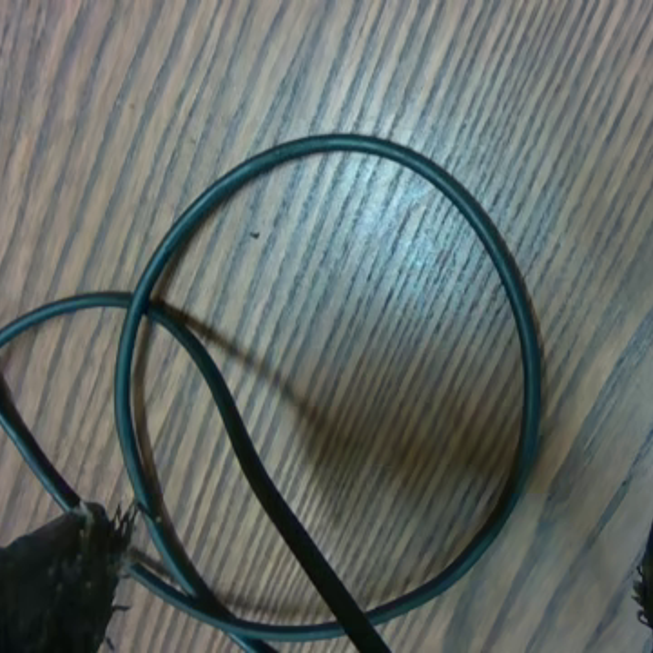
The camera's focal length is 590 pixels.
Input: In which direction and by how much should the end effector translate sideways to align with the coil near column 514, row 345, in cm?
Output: Right by 2.9 cm
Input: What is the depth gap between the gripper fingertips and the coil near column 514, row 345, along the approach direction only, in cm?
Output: 5.2 cm
